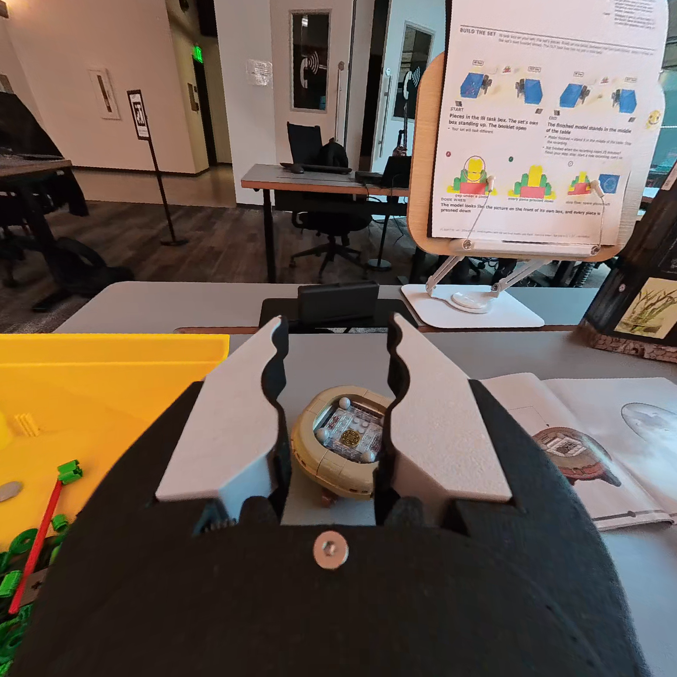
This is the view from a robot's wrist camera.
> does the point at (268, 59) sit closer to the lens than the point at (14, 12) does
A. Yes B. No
A
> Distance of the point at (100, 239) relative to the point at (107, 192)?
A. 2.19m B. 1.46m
A
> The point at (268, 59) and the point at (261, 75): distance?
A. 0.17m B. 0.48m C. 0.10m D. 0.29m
A
